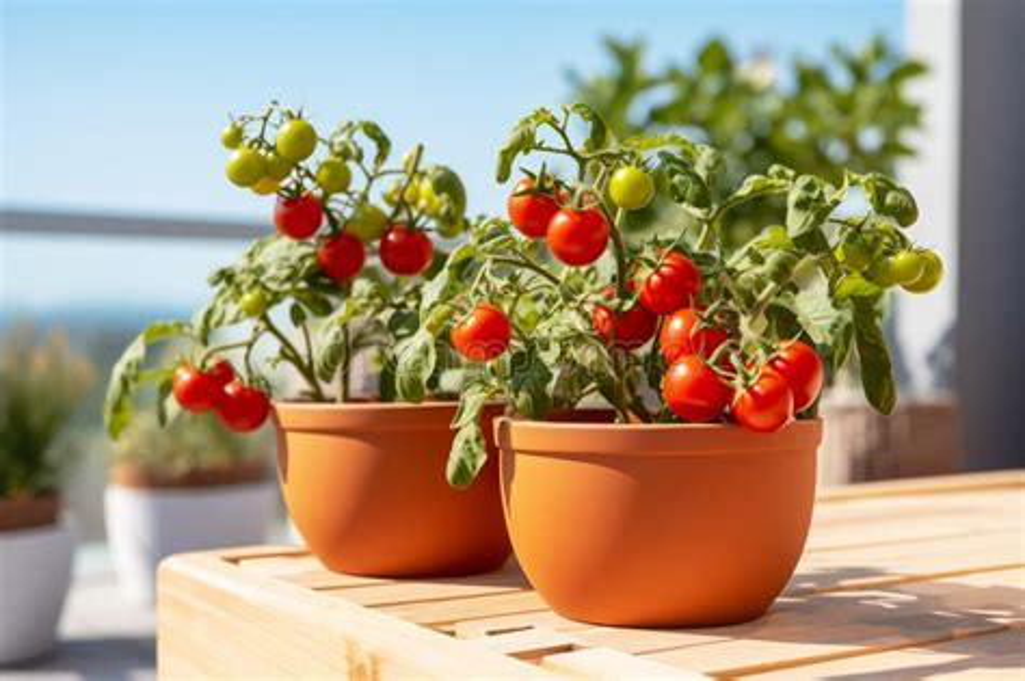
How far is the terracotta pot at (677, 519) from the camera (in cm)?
118.3
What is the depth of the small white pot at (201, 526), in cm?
400.4
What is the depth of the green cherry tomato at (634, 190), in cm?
116.1
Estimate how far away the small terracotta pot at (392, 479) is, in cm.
133.5
